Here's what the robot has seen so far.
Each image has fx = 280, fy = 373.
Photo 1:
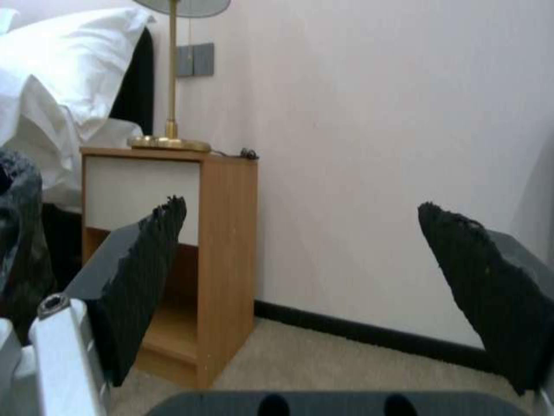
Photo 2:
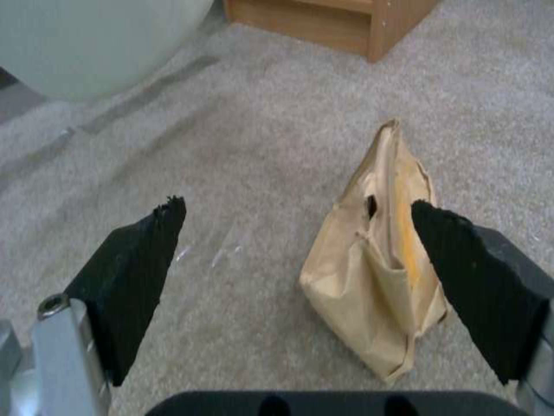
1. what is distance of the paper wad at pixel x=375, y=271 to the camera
about 17.4 cm
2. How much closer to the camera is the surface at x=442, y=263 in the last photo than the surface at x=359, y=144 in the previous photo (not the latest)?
81.3 cm
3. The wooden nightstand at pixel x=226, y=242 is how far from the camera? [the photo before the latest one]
about 76.8 cm
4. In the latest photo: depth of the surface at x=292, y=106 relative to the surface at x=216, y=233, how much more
about 13.1 cm
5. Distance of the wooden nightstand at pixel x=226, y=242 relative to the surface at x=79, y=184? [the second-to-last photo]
about 41.8 cm
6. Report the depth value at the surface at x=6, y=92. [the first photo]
about 56.9 cm
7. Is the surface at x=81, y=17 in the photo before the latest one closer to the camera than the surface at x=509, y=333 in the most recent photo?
no
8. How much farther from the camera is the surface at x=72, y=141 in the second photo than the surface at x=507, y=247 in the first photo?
35.2 cm
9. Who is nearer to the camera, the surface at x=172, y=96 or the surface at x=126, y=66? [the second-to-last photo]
the surface at x=172, y=96
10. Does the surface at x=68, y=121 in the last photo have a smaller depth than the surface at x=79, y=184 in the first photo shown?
yes
